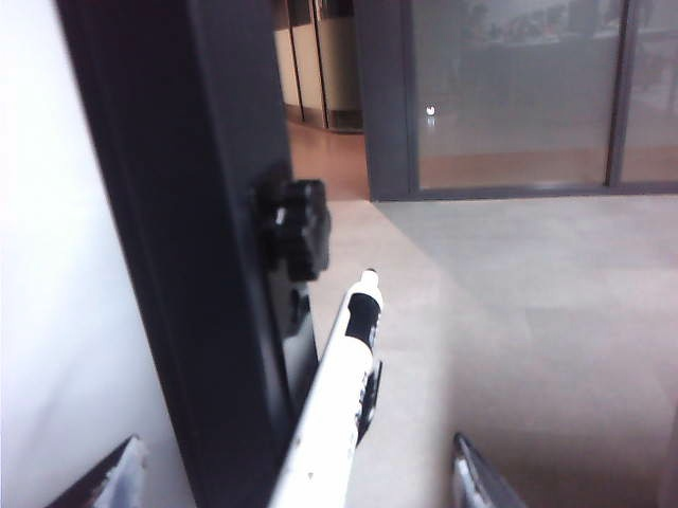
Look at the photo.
Compute the depth of the marker pen at pixel (338, 398) in camera coordinates. [centimeters] Digits only. -> 13.1
If I'm looking through this camera, how far away is the black clamp knob at pixel (297, 228) in centimeters? Digits only. -> 11.2
Can you measure the spot at (524, 39) to the marker pen at pixel (338, 398) in centimeters? Digits only. -> 278.8
How far apart are the black clamp knob at pixel (297, 228) and the spot at (165, 201) in real space, point to point in centimeters? Digits only. -> 2.9
Depth estimate for the spot at (416, 131), please. [centimeters] Digits only. -> 276.4
how far the spot at (416, 131) from the spot at (628, 85)
[centimeters] Digits only. -> 110.4
Can you estimate how far the spot at (88, 62) is from the spot at (445, 473) in centimeters? Digits only. -> 123.1
